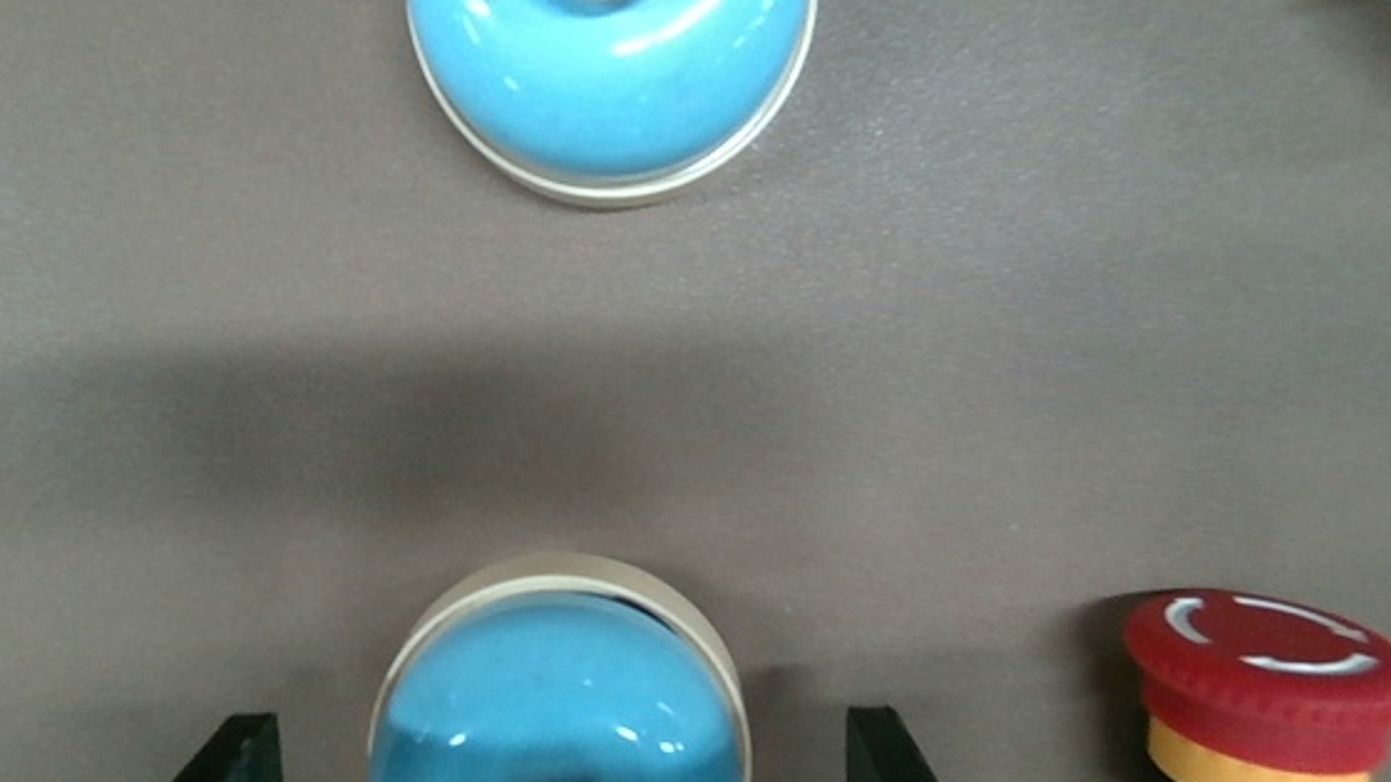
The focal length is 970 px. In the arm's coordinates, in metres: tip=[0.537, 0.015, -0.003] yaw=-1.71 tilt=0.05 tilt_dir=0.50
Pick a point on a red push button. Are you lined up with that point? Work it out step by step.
Red push button: at (1275, 683)
Spot straight below the gripper: (563, 728)
Offset right in the image ≈ 0.104 m
Offset up in the image ≈ 0.018 m
Image right, in the arm's axes = (cos(yaw), sin(yaw)) = (cos(-1.71), sin(-1.71)) = (-0.139, -0.990)
Image up, in the arm's axes = (-sin(yaw), cos(yaw)) = (0.990, -0.139)
Move = offset right × image right + offset up × image up = 0.104 × (-0.139, -0.990) + 0.018 × (0.990, -0.139) = (0.003, -0.105) m
New position = tip + move = (0.537, 0.015) + (0.003, -0.105) = (0.540, -0.090) m
Length of the move = √(0.003² + (-0.105)²) = 0.105 m
Lined up (within 0.02 m)? 0.105 ≥ 0.02, so no
